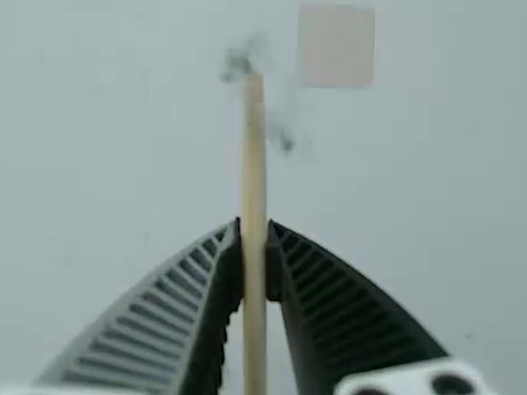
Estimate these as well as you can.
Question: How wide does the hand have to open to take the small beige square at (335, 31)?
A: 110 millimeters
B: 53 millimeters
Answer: B

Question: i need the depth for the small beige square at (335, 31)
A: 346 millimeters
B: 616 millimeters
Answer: A

